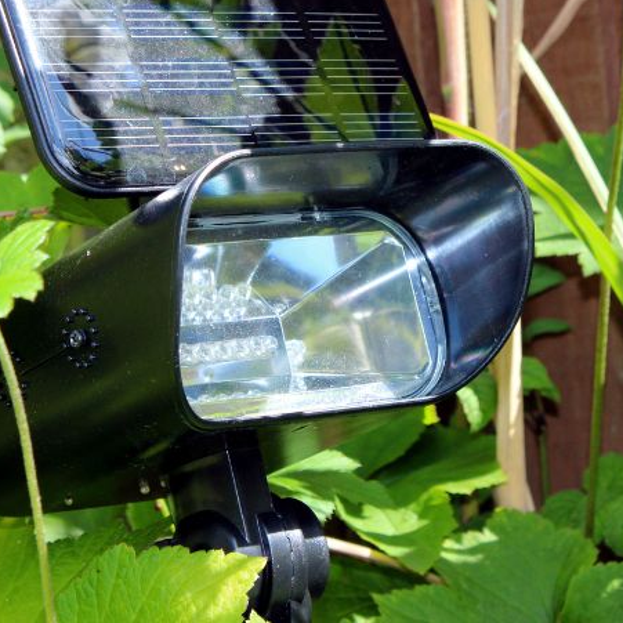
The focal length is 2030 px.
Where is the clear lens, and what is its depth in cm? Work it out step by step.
Pixel: (305, 317)
Endpoints: (181, 322), (438, 305)
Span in pixels = sqrt((438 - 181)**2 + (322 - 305)**2) = 258 px
Physical span ~ 6.8 cm
Distance from the camera = focal length * physical span / span in pixels = 2030 * 6.8 / 258 = 53.5 cm
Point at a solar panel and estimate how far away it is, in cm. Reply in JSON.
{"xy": [187, 26], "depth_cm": 54.9}
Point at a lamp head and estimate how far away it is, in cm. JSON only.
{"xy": [229, 192], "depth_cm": 51.8}
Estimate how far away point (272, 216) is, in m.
0.537
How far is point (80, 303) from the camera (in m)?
0.502
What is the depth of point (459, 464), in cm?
71.2
